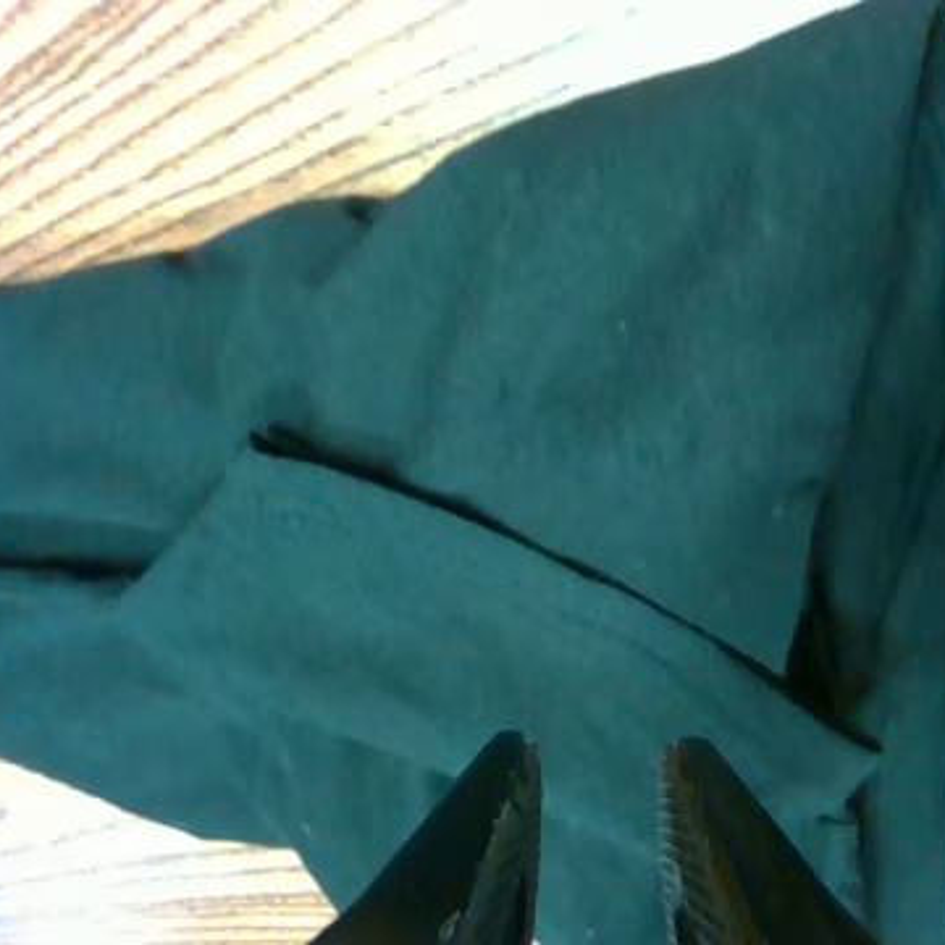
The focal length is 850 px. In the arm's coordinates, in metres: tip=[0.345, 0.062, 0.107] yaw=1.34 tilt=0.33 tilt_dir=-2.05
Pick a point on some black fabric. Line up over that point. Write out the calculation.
Black fabric: at (560, 455)
Where the gripper would land: (740, 494)
Offset right in the image: about -0.038 m
Offset up in the image: about 0.005 m
Image right, in the arm's axes = (cos(yaw), sin(yaw)) = (cos(1.34), sin(1.34)) = (0.229, 0.973)
Image up, in the arm's axes = (-sin(yaw), cos(yaw)) = (-0.973, 0.229)
Move = offset right * image right + offset up * image up = -0.038 * (0.229, 0.973) + 0.005 * (-0.973, 0.229) = (-0.014, -0.036) m
New position = tip + move = (0.345, 0.062) + (-0.014, -0.036) = (0.331, 0.026) m
Distance to move = sqrt((-0.014)^2 + (-0.036)^2) = 0.039 m
Lined up to begin with (within 0.02 m)? 0.039 >= 0.02, so no
